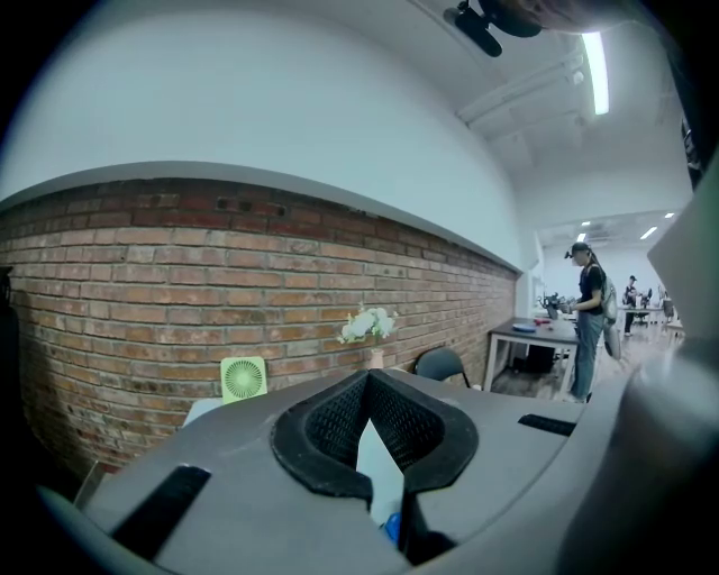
Question: What's farther from the viewpoint: the surface at x=310, y=153 or the surface at x=467, y=239? Answer in a sentence.
Answer: Comparing how far the surface at x=310, y=153 and the surface at x=467, y=239 are from the camera, the farther is the surface at x=467, y=239.

Question: Please tell me the depth of the surface at x=355, y=203 as seen from the camera. Answer in a sentence.
Answer: The estimated depth of the surface at x=355, y=203 from the camera is 579 mm.

Question: What depth would a depth sensor at the camera report for the surface at x=494, y=211? Answer in a sentence.
Answer: The z-distance from the camera to the surface at x=494, y=211 is 1234 mm.

